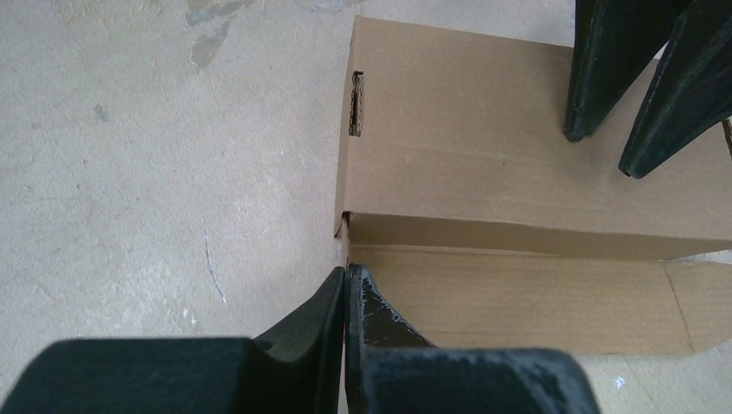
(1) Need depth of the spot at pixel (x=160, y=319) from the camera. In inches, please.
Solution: 6.3 in.
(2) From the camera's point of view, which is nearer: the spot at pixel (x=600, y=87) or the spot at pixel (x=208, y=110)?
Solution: The spot at pixel (x=600, y=87).
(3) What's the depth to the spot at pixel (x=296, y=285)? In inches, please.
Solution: 6.8 in.
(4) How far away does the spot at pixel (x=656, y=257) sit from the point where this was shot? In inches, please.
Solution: 7.3 in.
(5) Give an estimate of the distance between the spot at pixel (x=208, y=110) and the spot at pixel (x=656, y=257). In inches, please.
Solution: 9.5 in.
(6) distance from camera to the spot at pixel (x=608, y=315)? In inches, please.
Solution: 7.2 in.
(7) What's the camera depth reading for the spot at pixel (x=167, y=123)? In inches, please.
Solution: 7.4 in.
